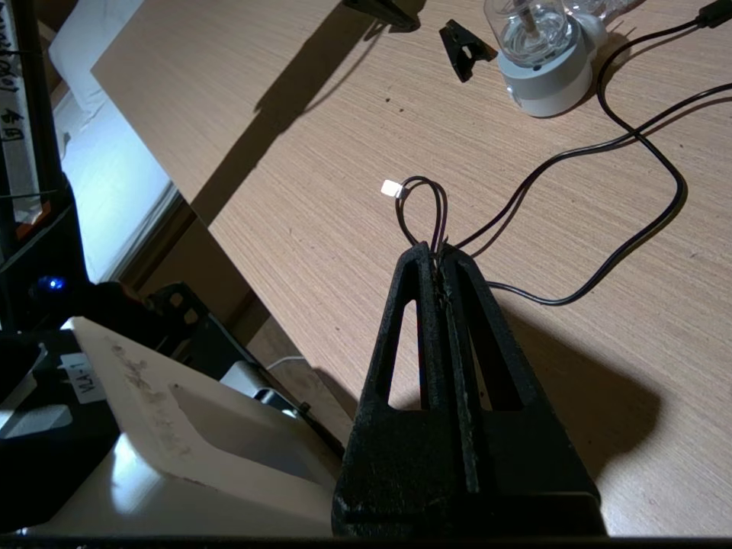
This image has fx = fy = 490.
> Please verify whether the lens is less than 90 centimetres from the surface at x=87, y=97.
No
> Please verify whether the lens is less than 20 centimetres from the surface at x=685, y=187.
No
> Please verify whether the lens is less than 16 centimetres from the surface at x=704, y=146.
No
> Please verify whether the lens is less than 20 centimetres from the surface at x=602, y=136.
No
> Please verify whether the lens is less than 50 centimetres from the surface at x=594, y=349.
Yes
